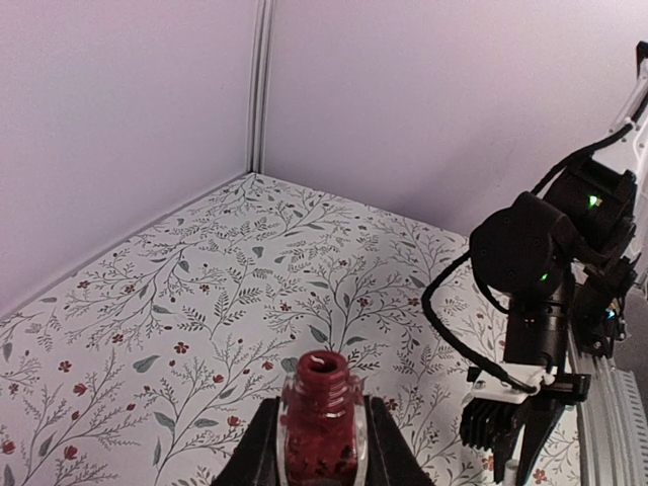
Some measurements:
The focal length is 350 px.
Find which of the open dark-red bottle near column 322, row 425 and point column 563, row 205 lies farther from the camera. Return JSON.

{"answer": "point column 563, row 205"}

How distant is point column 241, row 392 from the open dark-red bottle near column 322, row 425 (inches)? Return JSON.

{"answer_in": 11}

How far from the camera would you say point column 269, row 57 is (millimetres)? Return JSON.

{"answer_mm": 725}

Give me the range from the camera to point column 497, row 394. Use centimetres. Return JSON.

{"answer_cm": 18}

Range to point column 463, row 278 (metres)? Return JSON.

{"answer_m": 0.54}

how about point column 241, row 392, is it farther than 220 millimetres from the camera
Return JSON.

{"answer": true}

